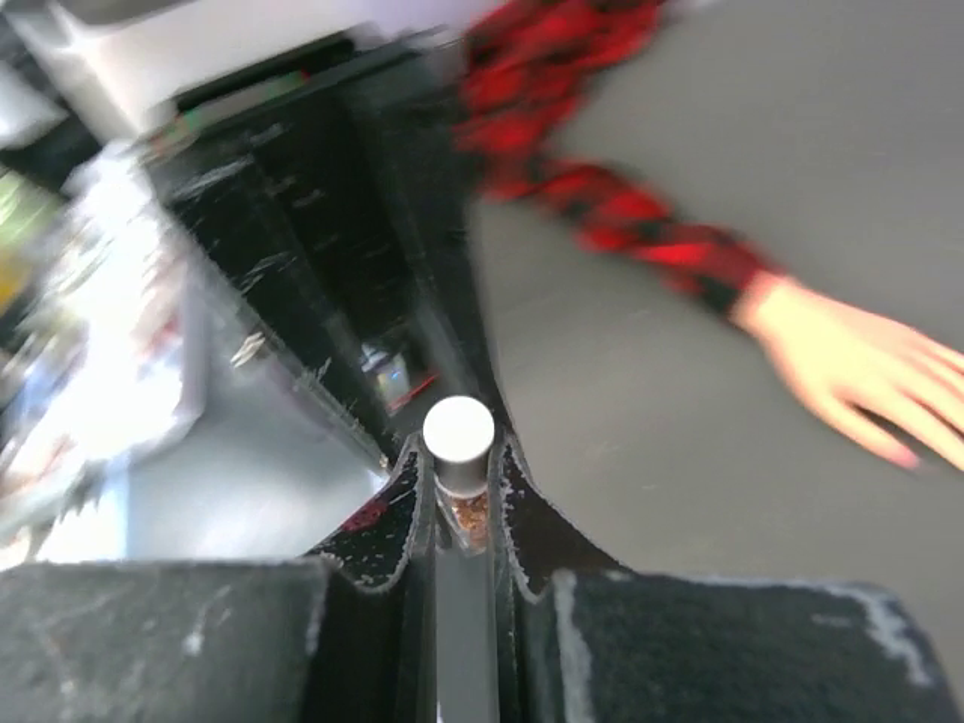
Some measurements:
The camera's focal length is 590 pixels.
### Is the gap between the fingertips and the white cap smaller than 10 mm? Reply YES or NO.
NO

